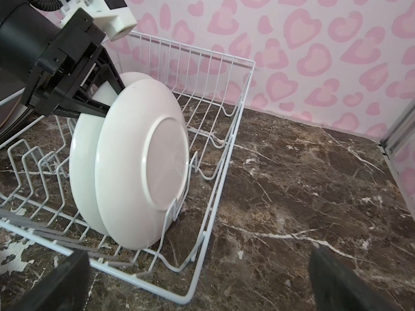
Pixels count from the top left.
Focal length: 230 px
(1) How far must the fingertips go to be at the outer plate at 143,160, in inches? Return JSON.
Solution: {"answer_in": 6.5}
